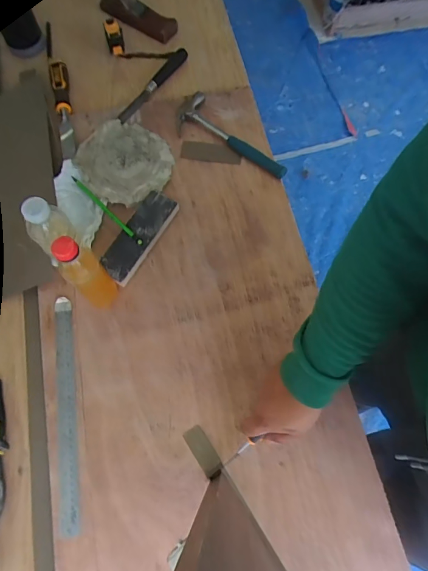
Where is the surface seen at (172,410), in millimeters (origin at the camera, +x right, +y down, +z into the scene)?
(-63, 189, 576)

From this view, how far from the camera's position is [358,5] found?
5.728 ft

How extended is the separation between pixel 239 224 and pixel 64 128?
39.6cm

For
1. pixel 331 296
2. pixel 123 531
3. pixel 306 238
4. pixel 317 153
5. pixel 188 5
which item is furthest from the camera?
pixel 317 153

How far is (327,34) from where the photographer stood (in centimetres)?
186.7

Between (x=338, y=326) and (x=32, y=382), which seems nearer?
(x=338, y=326)

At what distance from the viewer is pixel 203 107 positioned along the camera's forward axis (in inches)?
31.07

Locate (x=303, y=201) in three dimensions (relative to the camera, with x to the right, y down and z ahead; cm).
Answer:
(34.5, -32.4, 147.9)

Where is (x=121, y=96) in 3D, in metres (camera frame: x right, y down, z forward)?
(-0.200, -0.408, 0.824)

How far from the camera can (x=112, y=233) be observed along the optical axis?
26.81 inches

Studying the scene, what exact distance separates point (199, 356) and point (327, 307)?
0.257 meters

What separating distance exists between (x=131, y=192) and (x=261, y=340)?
13.97 inches

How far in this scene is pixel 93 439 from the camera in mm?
561

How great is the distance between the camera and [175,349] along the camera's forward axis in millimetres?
612

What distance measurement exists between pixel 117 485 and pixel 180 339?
22.7cm

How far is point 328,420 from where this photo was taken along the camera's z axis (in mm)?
575

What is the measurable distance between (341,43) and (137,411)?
6.522 ft

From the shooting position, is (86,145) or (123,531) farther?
(86,145)

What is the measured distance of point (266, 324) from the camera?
62.6 cm

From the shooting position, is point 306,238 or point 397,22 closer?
point 306,238

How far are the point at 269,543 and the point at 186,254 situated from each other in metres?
0.440

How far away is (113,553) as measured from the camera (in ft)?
1.675

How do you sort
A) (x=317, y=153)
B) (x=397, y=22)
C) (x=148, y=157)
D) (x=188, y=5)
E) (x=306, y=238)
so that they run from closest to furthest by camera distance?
(x=148, y=157)
(x=188, y=5)
(x=306, y=238)
(x=317, y=153)
(x=397, y=22)
